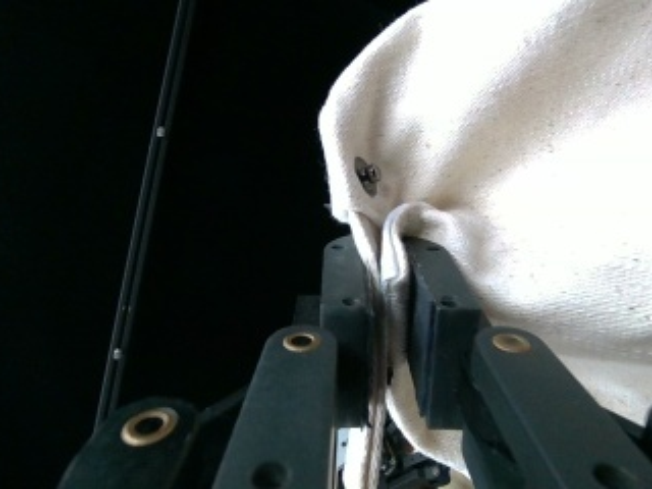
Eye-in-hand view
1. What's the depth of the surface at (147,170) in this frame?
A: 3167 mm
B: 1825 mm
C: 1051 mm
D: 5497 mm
C
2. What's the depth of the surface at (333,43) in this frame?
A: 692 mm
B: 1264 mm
B
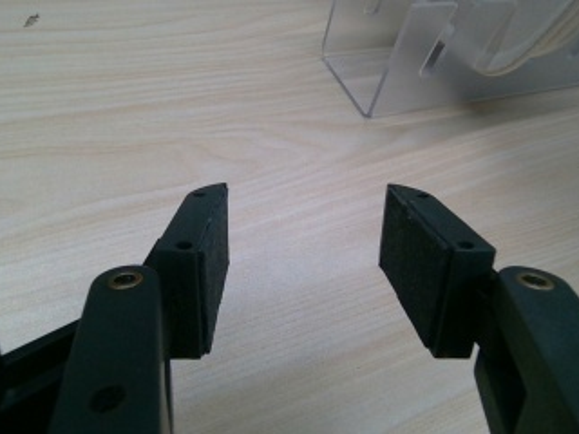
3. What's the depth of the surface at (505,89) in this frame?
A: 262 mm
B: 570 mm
A
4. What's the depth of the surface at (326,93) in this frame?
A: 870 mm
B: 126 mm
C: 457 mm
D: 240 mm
D
